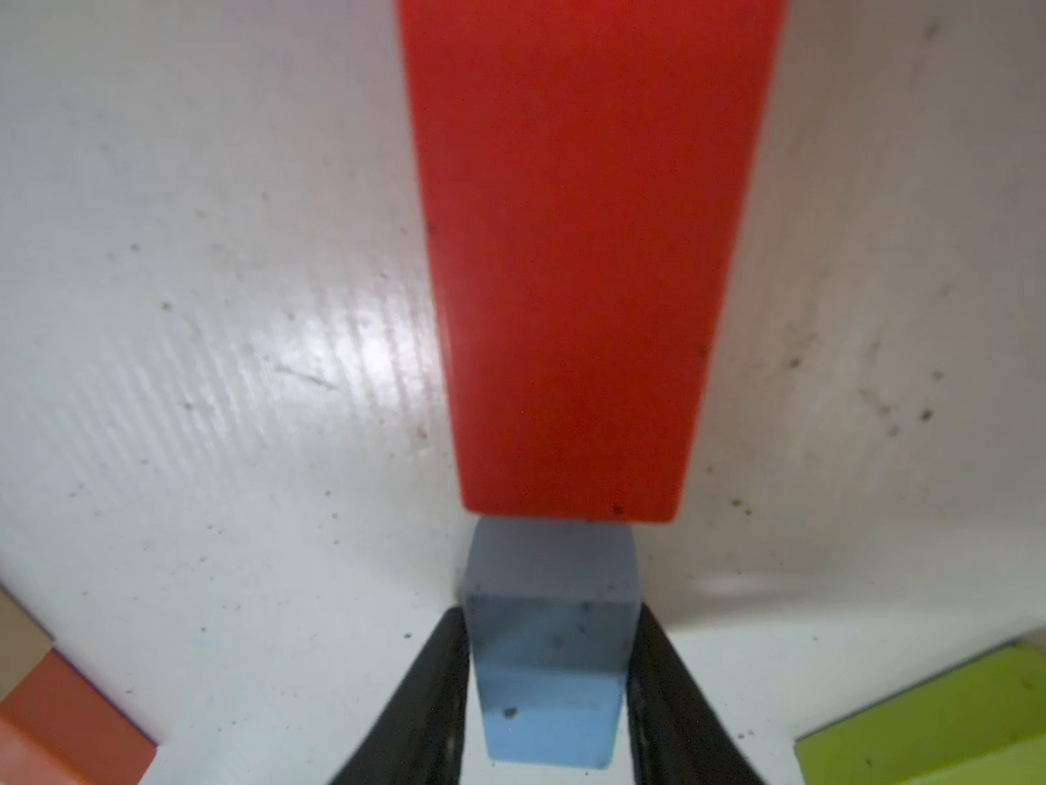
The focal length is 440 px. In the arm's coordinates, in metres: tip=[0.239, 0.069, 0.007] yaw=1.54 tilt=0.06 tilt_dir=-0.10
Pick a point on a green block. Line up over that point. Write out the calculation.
Green block: at (1011, 721)
Where the gripper would land: (545, 636)
Error right in the image: about 0.094 m
Error up in the image: about -0.008 m
Image right, in the arm's axes = (cos(yaw), sin(yaw)) = (cos(1.54), sin(1.54)) = (0.031, 1.000)
Image up, in the arm's axes = (-sin(yaw), cos(yaw)) = (-1.000, 0.031)
Move = error right * image right + error up * image up = 0.094 * (0.031, 1.000) + (-0.008) * (-1.000, 0.031) = (0.011, 0.094) m
Target = tip + move = (0.239, 0.069) + (0.011, 0.094) = (0.250, 0.163) m
Length of the move = sqrt(0.011^2 + 0.094^2) = 0.095 m
Lined up already (within 0.02 m)? 0.095 >= 0.02, so no
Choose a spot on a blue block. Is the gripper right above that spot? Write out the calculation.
Blue block: at (553, 595)
Where the gripper would land: (545, 636)
Error right in the image: about 0.001 m
Error up in the image: about 0.025 m
Image right, in the arm's axes = (cos(yaw), sin(yaw)) = (cos(1.54), sin(1.54)) = (0.031, 1.000)
Image up, in the arm's axes = (-sin(yaw), cos(yaw)) = (-1.000, 0.031)
Move = error right * image right + error up * image up = 0.001 * (0.031, 1.000) + 0.025 * (-1.000, 0.031) = (-0.025, 0.002) m
Target = tip + move = (0.239, 0.069) + (-0.025, 0.002) = (0.214, 0.071) m
Length of the move = sqrt((-0.025)^2 + 0.002^2) = 0.025 m
Lined up (within 0.02 m)? 0.025 >= 0.02, so no
